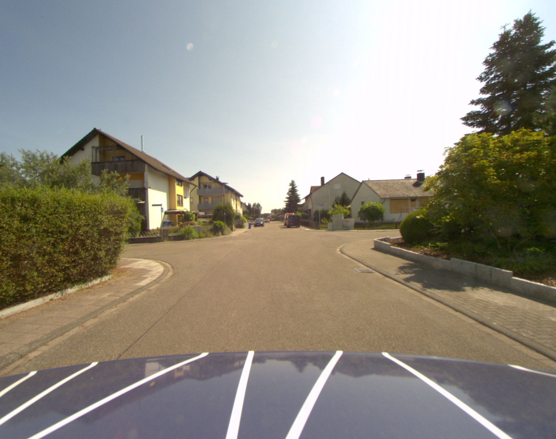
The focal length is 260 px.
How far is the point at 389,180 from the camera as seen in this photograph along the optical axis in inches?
1432

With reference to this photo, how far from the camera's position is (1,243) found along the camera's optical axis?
369cm

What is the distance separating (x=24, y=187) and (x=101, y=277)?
9.94 ft

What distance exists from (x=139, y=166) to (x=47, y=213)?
22.1 meters

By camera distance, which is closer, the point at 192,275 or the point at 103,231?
the point at 103,231

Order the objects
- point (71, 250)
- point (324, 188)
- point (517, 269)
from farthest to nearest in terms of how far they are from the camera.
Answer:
point (324, 188), point (517, 269), point (71, 250)

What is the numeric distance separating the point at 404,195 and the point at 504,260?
25407 millimetres

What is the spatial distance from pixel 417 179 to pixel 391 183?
155 inches

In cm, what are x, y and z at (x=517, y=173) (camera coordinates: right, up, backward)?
(600, 115, -733)

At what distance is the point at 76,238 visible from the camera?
5.27 meters

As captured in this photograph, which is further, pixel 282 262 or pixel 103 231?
pixel 282 262

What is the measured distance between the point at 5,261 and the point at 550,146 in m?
12.1

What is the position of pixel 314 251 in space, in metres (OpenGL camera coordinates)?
(1.65, -1.54, -12.86)

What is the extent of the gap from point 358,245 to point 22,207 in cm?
1331

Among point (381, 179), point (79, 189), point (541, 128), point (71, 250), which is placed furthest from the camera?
point (381, 179)

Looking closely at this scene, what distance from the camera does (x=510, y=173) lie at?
750 cm

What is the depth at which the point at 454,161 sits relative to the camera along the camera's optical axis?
842 centimetres

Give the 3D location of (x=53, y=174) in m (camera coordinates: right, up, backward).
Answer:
(-6.40, 1.28, -6.76)

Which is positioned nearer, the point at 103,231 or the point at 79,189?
the point at 103,231

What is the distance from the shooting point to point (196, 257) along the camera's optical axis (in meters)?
11.6

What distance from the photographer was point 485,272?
6.63m

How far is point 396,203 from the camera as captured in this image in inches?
1256

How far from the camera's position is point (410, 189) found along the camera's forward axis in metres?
33.2
